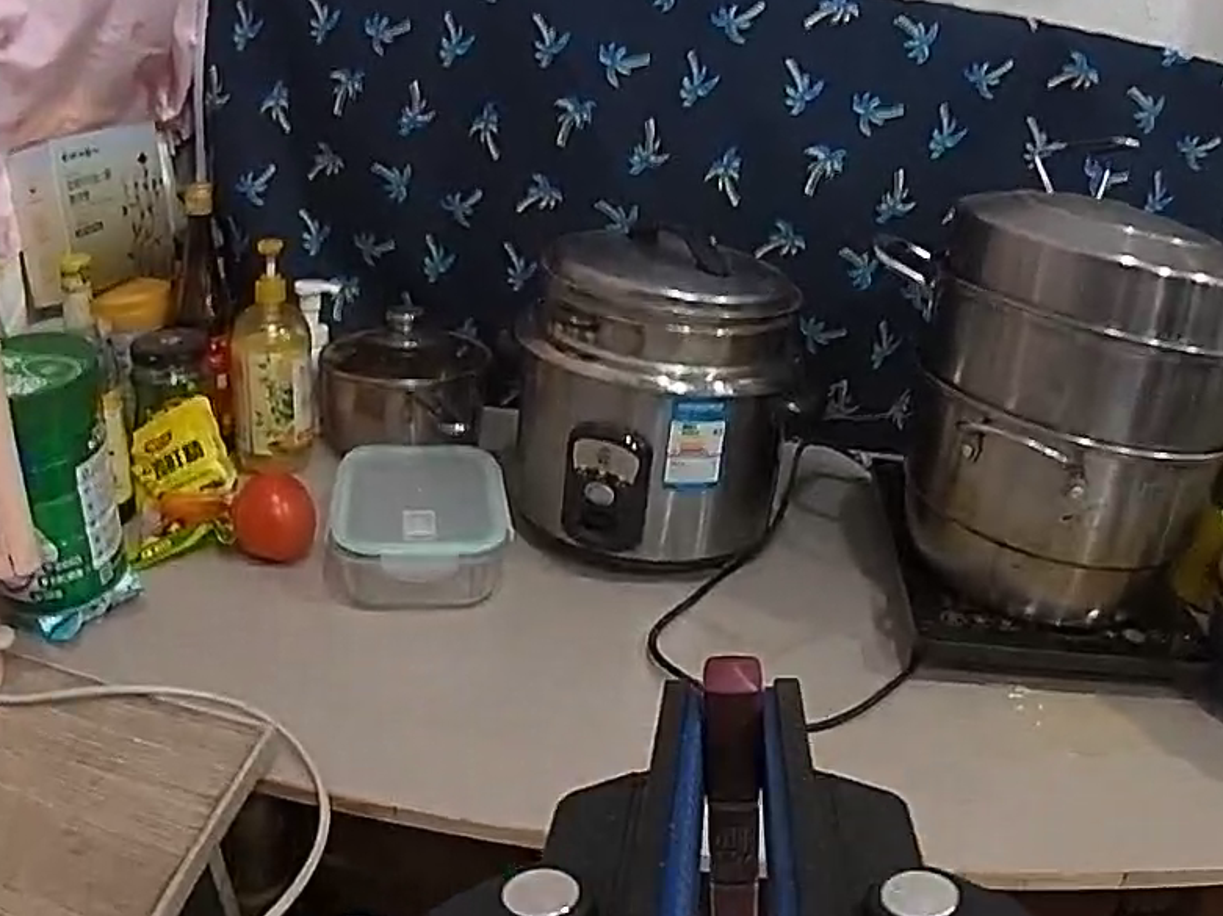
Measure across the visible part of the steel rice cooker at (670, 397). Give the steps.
True size ≈ 23.5 cm
Edge pixels: (523, 389), (796, 405)
Apparent size = √((796 - 523)² + (405 - 389)²) = 273 px
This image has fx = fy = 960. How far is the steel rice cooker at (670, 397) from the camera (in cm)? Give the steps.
Depth = focal length · true size / apparent size = 960 · 23.5 / 273 = 82.6 cm
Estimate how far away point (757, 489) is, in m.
0.858
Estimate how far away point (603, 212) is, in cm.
100.4
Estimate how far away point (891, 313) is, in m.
1.051
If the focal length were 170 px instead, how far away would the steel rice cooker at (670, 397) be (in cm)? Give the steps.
Depth = focal length · true size / apparent size = 170 · 23.5 / 273 = 14.6 cm
